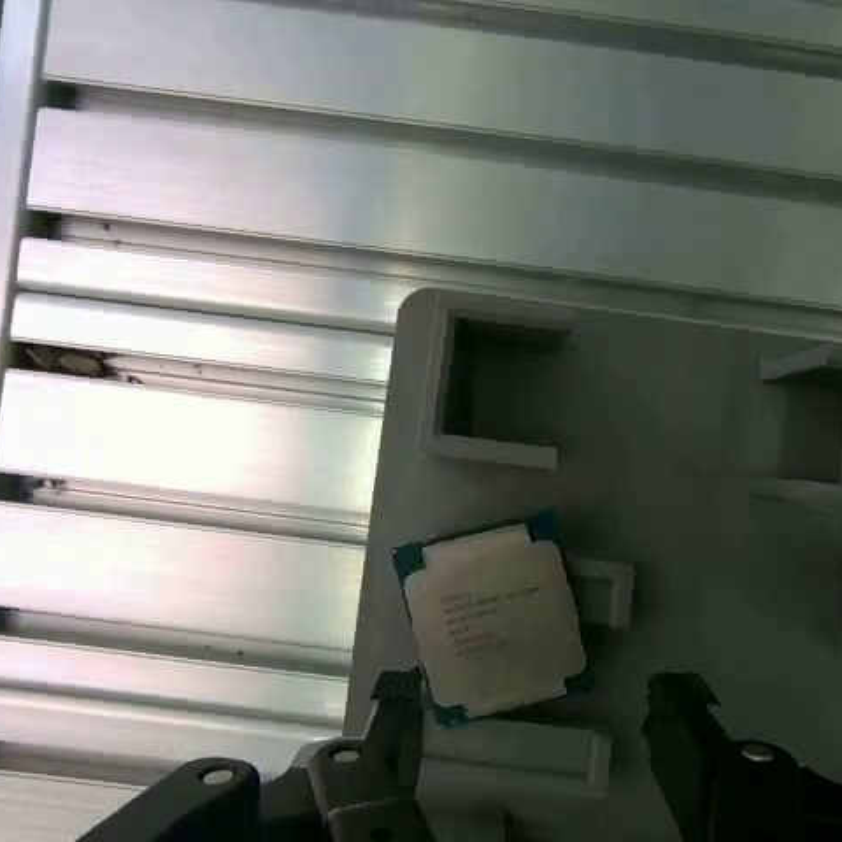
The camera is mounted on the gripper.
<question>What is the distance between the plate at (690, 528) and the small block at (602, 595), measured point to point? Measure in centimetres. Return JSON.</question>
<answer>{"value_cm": 3}</answer>
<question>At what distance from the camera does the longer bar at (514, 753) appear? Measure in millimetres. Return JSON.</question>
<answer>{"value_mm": 190}</answer>
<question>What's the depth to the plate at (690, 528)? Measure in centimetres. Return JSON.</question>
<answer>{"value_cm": 20}</answer>
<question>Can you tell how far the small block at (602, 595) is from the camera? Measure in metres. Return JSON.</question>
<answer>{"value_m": 0.19}</answer>
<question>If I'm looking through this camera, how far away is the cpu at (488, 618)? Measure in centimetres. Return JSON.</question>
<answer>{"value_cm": 18}</answer>
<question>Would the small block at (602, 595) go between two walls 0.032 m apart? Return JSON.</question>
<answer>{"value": true}</answer>
